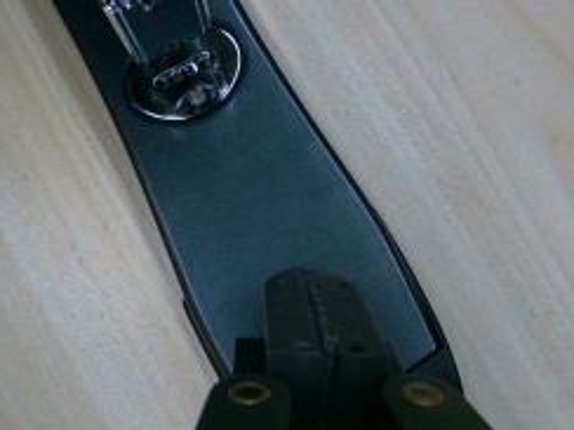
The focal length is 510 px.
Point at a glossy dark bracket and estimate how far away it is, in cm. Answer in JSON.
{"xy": [262, 210], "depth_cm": 11.5}
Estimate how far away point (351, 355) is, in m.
0.071
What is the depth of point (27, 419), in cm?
12.9
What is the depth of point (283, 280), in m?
0.108
